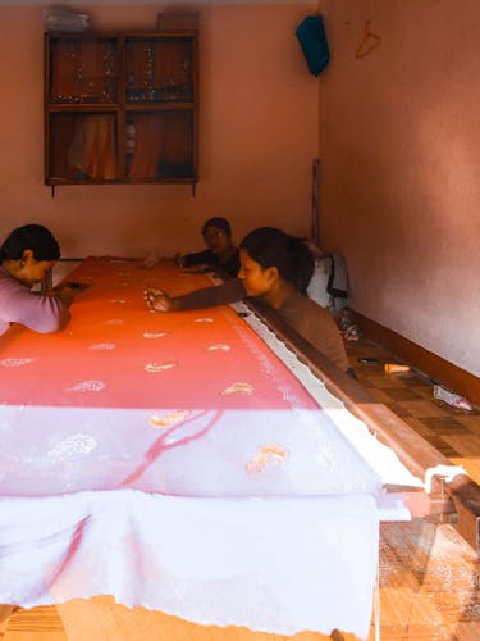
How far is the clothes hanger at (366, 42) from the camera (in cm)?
514.1
